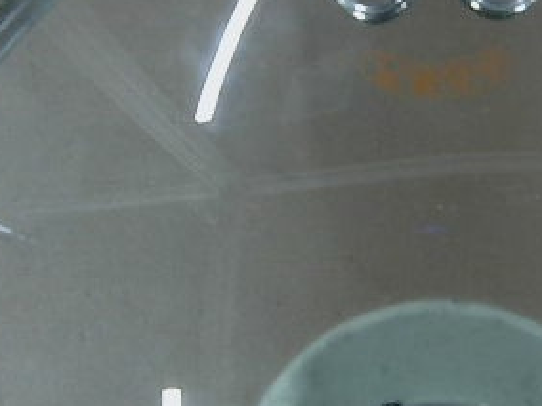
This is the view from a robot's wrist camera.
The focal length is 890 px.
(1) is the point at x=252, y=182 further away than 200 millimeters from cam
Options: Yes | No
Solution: Yes
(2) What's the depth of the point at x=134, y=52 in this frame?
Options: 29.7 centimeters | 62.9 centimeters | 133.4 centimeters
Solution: 29.7 centimeters
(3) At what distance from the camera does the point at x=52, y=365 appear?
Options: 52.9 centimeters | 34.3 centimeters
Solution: 34.3 centimeters
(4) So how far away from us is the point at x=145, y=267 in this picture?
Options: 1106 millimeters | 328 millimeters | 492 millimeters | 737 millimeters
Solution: 328 millimeters
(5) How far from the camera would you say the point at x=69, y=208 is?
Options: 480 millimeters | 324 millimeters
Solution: 324 millimeters
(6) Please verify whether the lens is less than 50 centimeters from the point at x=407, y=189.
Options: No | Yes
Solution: Yes
